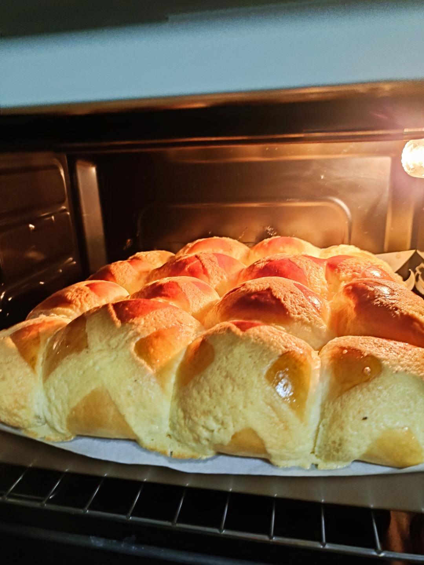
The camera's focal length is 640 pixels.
what is distance of the pull-apart bread roll @ (117, 371) to the camera ~11.4 in
What's the range from the camera to the surface at (159, 50)? ~9.5 in
Which one is closer to the lens, the surface at (53, 461) or the surface at (285, 51), in this image? The surface at (285, 51)
Kindly provide the distance between the surface at (285, 51) and the pull-apart bread roll @ (117, 371). ~6.1 in
